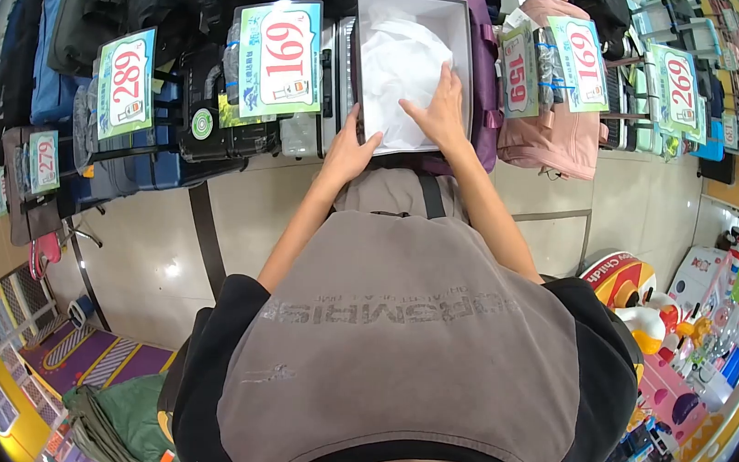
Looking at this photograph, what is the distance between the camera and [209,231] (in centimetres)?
159.8

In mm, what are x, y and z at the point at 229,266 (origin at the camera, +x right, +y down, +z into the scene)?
(-904, 241, 1671)

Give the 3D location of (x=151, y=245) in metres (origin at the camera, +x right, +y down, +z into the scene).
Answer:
(-1.703, 0.138, 1.733)

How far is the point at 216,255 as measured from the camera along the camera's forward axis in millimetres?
1641

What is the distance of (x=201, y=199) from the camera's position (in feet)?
5.010

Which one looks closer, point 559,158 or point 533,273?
point 533,273

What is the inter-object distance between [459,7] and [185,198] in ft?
5.801

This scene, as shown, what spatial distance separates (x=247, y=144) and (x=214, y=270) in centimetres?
129.4

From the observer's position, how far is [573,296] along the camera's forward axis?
0.872 feet

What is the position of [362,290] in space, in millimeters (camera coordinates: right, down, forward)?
(-6, 55, 259)

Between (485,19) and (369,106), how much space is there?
34.1 centimetres

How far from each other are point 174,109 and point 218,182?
80.3cm

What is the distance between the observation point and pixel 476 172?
16.20 inches

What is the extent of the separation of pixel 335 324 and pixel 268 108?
372 millimetres

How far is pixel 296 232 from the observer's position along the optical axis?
42.5 centimetres

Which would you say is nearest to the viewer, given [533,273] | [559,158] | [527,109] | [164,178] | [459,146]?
[533,273]

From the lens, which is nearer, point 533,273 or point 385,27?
point 533,273

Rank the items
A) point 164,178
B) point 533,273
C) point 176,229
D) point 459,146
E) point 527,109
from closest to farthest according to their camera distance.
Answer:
point 533,273 → point 459,146 → point 527,109 → point 164,178 → point 176,229

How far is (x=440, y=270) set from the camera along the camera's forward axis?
277 millimetres

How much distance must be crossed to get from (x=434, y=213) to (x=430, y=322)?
0.239 metres

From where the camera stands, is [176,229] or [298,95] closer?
[298,95]

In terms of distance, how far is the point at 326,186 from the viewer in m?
0.435

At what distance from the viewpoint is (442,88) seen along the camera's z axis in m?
0.431
